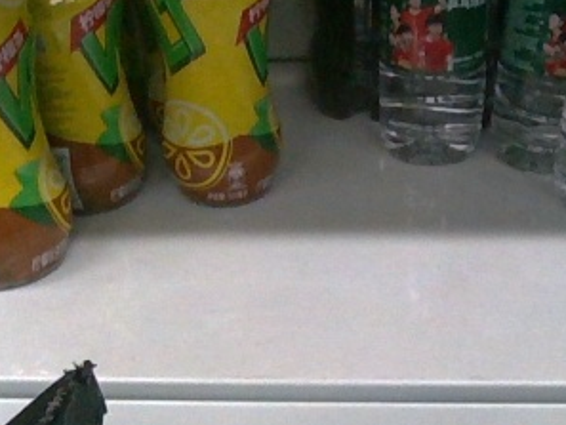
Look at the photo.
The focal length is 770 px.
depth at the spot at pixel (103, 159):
41.7cm
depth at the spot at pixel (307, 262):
38.7cm
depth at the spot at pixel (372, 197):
44.3cm
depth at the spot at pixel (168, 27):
38.5cm
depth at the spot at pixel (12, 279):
36.8cm
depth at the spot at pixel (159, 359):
32.6cm
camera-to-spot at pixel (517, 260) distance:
38.1cm
